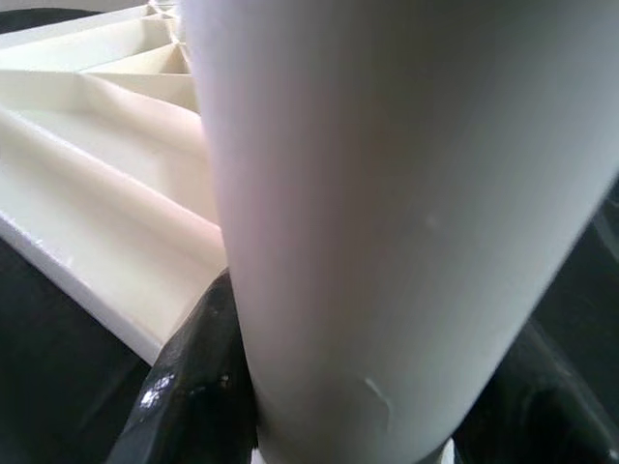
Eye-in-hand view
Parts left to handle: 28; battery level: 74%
Need to know if the point at (480, 97) is further from the camera than the point at (197, 335). Return a boolean.
False
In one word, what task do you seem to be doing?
Grasping
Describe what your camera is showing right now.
A smooth, thick pale cylinder fills the middle of the view between shiny black gripper parts, with a white ribbed plastic piece to the left and a dark background.
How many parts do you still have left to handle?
28 parts
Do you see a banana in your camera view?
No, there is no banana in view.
What's the camera's distance to the point at pixel (387, 192) in cm? Just the number.
4.5
Depth reading at the point at (390, 62) in cm? Just the number.
3.8
